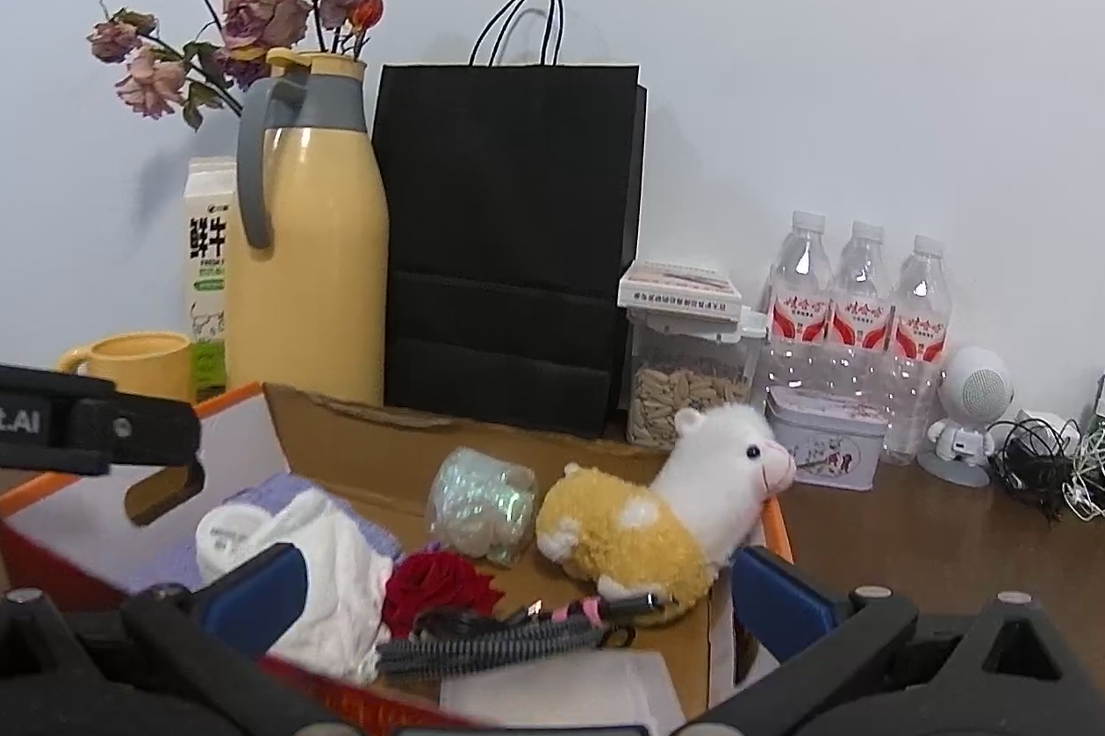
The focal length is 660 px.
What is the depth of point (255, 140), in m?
0.402
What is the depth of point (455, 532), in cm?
34.1
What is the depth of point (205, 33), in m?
0.700
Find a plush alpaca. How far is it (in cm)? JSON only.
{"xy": [663, 539], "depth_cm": 29.2}
